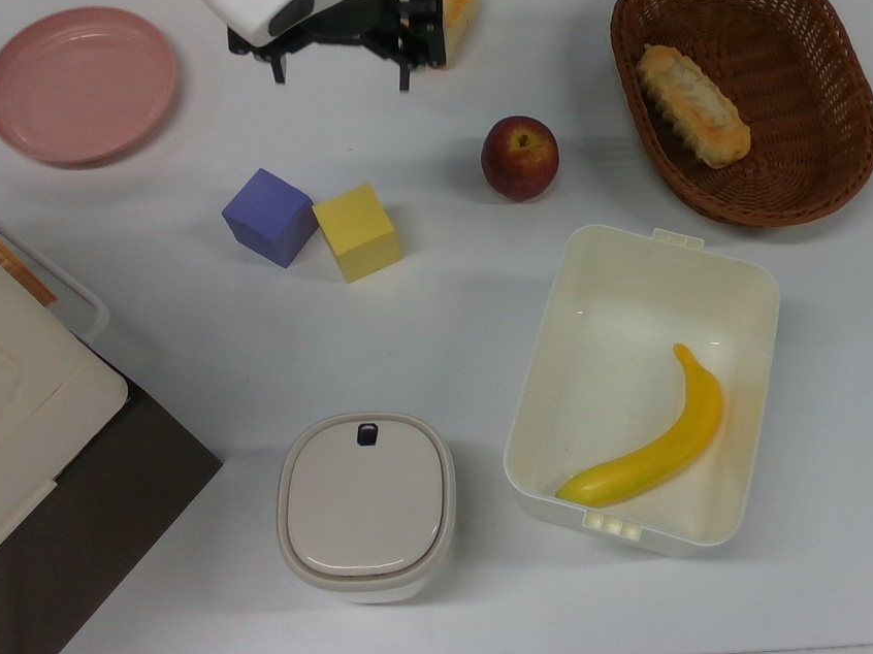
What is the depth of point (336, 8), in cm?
55.9
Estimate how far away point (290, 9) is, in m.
0.509
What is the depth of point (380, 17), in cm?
59.2
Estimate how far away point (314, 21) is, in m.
0.573
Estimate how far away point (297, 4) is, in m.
0.510
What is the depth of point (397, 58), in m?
0.664
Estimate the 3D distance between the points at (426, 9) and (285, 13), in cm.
13.6
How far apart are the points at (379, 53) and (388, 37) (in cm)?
1.5
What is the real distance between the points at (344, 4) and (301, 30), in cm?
7.9
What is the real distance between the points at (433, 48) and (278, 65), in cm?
11.8
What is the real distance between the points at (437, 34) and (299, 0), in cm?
14.4
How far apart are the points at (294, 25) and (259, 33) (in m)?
0.124
